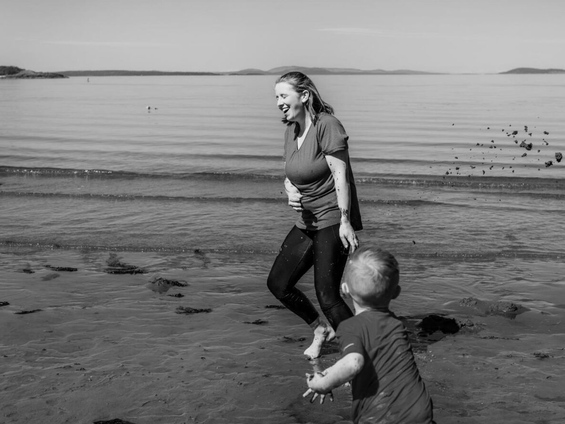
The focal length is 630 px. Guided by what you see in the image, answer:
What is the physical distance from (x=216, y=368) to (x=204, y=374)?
0.47 feet

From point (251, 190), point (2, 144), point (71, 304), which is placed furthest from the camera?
point (2, 144)

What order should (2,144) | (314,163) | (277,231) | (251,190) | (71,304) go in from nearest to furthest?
(314,163), (71,304), (277,231), (251,190), (2,144)

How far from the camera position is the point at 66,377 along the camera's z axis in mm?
4779

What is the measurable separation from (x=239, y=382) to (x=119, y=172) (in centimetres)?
1332

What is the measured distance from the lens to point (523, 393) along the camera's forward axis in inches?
178

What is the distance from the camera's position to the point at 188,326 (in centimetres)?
597

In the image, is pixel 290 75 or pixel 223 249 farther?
pixel 223 249

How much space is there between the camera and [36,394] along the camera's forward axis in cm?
449

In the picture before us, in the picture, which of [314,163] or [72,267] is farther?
[72,267]

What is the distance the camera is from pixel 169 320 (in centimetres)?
612

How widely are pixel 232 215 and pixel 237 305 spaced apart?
5.27 metres

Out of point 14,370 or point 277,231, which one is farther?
point 277,231

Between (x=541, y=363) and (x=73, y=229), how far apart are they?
7794mm

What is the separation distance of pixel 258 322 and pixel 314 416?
1.97 m

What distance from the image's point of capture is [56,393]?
450cm

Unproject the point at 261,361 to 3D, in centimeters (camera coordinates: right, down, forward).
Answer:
(-17, 123, 518)

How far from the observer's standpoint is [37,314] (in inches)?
243

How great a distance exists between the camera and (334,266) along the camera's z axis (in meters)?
4.56

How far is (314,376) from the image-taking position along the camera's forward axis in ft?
9.02

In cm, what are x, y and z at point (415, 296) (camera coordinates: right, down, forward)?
(147, 93, 696)

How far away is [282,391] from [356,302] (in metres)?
2.04

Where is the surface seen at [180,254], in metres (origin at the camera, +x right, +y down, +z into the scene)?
(-1.44, 0.59, 8.98)
